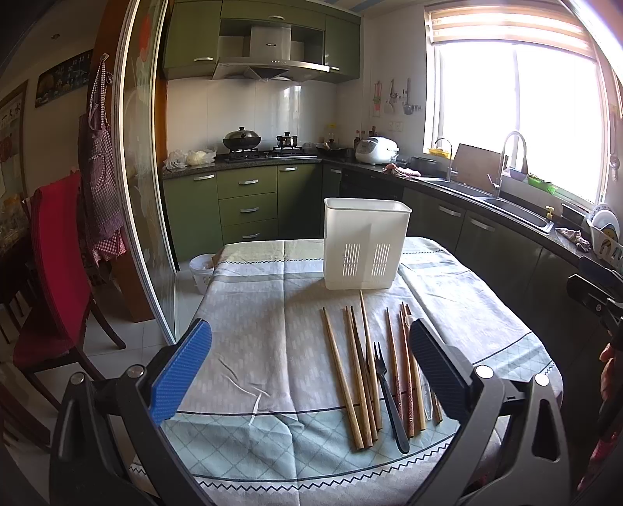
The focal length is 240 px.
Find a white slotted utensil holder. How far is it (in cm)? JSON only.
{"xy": [366, 249], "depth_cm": 39.9}
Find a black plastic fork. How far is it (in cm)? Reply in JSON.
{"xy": [385, 389], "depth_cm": 25.3}
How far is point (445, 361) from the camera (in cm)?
7.4
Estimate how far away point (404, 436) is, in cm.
19.3
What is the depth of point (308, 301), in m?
0.41
